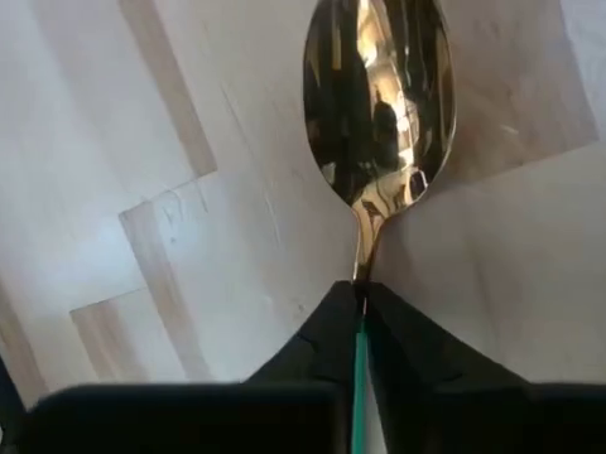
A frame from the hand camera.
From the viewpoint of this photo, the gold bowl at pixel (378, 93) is 8.1 cm away.
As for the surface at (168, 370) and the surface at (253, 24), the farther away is the surface at (168, 370).
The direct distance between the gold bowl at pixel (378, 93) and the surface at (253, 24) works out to 3.4 cm.
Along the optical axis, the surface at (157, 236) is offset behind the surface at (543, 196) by 4.2 cm.
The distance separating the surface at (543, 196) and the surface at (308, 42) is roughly 5.6 cm.
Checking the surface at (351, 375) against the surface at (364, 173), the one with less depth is the surface at (351, 375).
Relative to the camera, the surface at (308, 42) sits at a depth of 8.5 cm.
